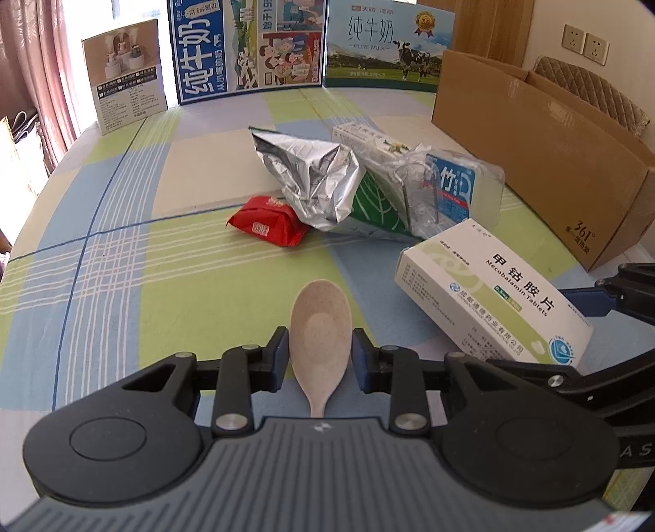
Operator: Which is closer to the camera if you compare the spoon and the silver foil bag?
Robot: The spoon.
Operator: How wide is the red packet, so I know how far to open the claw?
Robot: 3.3 cm.
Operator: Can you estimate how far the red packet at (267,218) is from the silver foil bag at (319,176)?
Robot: 5.7 cm.
